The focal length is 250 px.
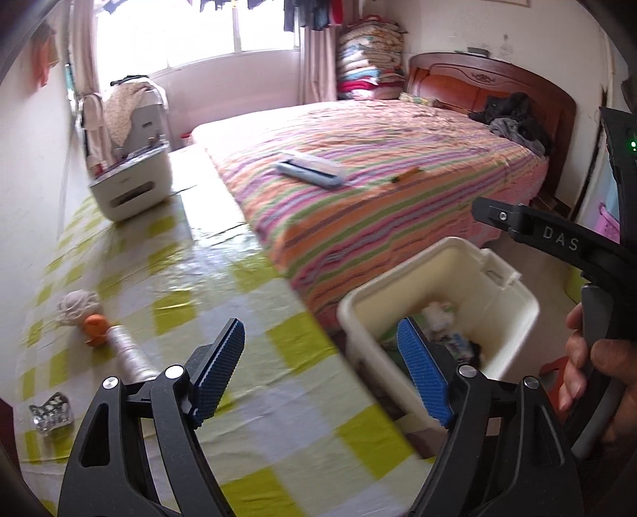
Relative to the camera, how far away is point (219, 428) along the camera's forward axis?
0.495 feet

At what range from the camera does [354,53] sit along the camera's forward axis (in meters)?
1.877

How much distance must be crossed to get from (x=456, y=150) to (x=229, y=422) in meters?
0.853

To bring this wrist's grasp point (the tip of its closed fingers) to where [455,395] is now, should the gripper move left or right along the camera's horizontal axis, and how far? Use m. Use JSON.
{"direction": "right", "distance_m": 0.047}

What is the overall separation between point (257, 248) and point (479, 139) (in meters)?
1.117

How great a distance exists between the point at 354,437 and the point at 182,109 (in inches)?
110.81

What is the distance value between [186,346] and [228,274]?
0.103 metres

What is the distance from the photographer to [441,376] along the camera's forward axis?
0.072m

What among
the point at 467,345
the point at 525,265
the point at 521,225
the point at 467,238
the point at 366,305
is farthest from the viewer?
the point at 525,265

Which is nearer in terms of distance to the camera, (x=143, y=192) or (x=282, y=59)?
(x=143, y=192)

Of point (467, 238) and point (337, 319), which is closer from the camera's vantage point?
point (337, 319)

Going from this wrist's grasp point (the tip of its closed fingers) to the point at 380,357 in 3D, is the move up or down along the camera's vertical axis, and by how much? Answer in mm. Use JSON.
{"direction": "down", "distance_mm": 47}

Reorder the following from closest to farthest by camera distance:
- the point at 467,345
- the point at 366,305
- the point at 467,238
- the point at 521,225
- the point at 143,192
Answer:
1. the point at 521,225
2. the point at 366,305
3. the point at 467,345
4. the point at 143,192
5. the point at 467,238

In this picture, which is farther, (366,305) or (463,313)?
(463,313)

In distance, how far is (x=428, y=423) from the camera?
0.496ft

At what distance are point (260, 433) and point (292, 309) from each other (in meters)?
0.125

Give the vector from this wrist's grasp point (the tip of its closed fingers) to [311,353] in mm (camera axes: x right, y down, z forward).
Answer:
(-8, 46, 74)

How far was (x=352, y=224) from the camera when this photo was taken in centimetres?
38.2

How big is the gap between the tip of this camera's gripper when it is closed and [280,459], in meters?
0.115

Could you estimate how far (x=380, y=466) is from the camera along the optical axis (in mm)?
127

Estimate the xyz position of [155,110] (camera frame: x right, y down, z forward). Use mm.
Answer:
(-1330, -1212, 1366)

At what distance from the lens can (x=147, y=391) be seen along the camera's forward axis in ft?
0.202

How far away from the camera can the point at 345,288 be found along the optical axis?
1.450ft

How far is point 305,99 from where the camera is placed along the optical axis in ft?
7.957

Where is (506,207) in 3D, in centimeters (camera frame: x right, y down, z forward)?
(12.2, -3.5, 12.4)

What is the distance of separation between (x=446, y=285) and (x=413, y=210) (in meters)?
0.179

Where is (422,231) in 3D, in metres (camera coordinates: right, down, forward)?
(0.222, -0.065, 0.500)
